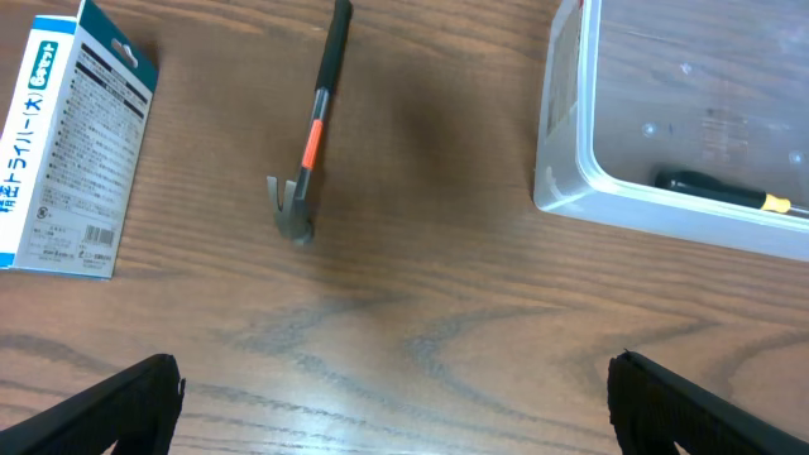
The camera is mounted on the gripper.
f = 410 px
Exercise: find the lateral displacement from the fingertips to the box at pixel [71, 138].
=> left by 180 millimetres
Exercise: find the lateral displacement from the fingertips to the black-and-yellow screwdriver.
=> right by 210 millimetres
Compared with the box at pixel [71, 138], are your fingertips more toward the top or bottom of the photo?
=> bottom
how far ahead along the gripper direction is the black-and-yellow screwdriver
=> 216 millimetres
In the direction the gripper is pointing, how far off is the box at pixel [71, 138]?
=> 146 millimetres
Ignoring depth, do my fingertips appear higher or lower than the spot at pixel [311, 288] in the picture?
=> lower
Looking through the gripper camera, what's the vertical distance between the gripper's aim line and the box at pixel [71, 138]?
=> up by 20 millimetres
